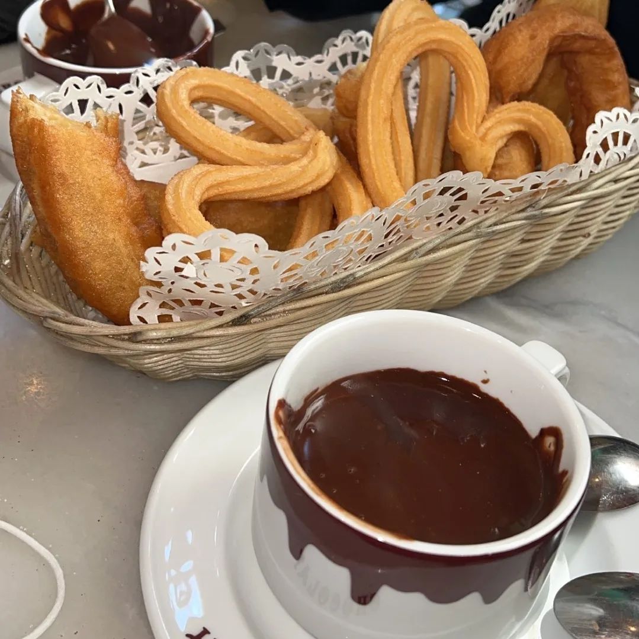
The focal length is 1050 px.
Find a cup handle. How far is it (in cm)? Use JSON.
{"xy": [549, 359], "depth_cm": 33.7}
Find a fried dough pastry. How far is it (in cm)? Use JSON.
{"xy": [83, 203], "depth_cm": 36.8}
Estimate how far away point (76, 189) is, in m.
0.366
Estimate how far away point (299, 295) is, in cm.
37.1
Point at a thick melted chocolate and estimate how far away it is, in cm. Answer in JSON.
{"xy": [426, 455], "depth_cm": 29.7}
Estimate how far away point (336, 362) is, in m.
0.312
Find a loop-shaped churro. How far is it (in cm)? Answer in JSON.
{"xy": [462, 115], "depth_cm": 42.0}
